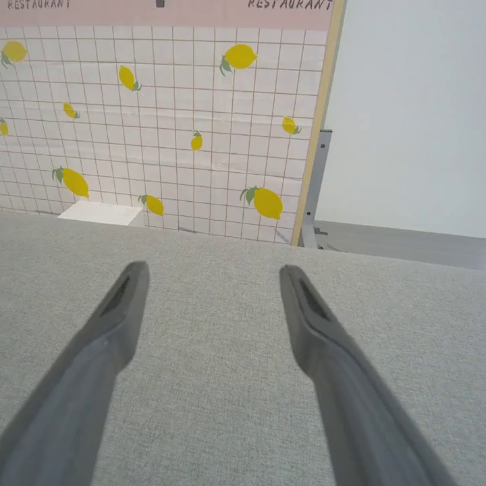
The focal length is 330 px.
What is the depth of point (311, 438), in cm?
21.6
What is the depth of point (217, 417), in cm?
22.7
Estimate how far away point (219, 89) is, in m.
0.807
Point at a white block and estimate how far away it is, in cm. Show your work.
Pixel: (86, 211)
Edges: (68, 209), (143, 217)
Span in pixels = √((143 - 68)² + (217 - 209)²) = 75 px
Real span ≈ 23.4 cm
Depth = focal length × real span / span in pixels = 330 × 23.4 / 75 = 103.0 cm
